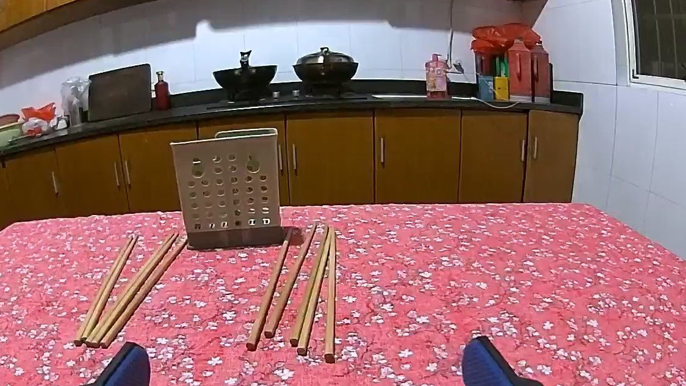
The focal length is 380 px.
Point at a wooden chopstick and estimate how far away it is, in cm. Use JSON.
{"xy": [271, 286], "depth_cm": 37.3}
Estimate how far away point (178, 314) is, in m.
0.336
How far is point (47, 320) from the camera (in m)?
0.316
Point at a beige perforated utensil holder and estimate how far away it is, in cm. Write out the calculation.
Location: (227, 175)
Endpoints: (178, 192), (278, 185)
Size in the image = √((278 − 178)² + (192 − 185)²) = 100 px
Real size ≈ 12.5 cm
Distance from the camera = focal length × real size ÷ size in the image = 380 × 12.5 ÷ 100 = 47.5 cm
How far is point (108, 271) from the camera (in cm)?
42.1
